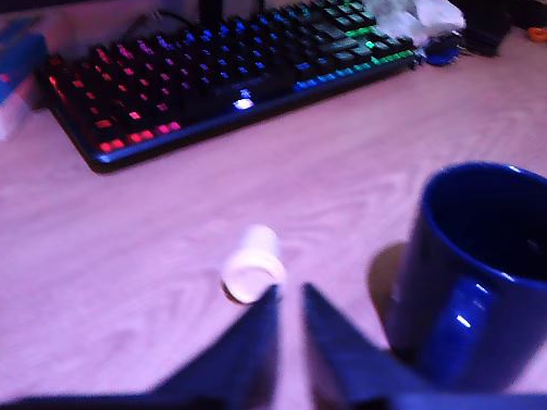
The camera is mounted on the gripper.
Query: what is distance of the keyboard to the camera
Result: About 40 cm from the camera.
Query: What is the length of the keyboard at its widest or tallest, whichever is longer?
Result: Roughly 35 cm at its longest.
